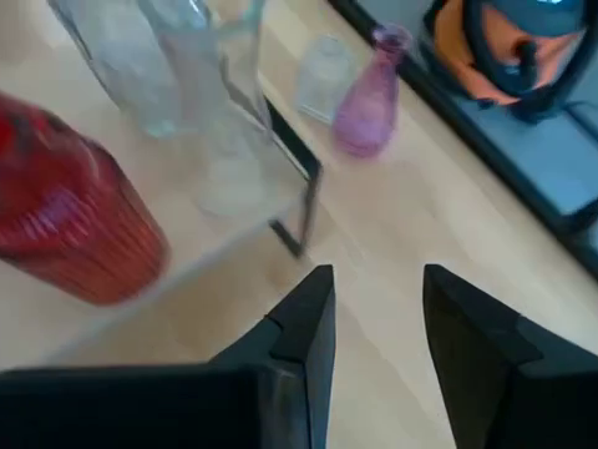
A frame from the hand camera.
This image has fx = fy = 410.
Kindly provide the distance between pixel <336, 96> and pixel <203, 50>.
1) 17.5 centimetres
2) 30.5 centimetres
2
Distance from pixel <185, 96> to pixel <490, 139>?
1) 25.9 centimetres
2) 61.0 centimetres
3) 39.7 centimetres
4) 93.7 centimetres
3
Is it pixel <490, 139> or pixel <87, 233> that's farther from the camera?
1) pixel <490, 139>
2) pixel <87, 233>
1
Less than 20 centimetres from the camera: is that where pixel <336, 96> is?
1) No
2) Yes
1
